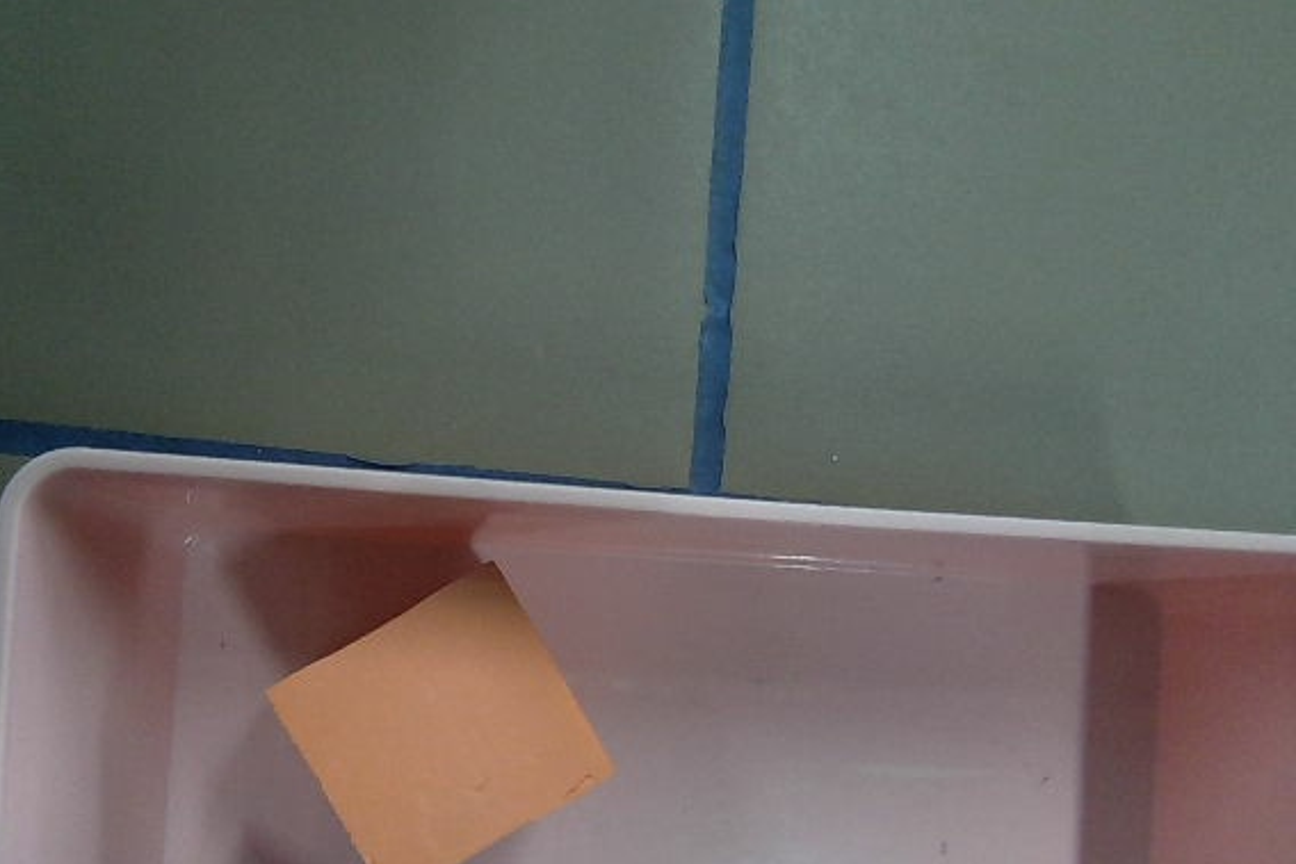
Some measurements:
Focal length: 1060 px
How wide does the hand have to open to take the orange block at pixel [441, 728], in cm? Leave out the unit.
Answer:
6.2
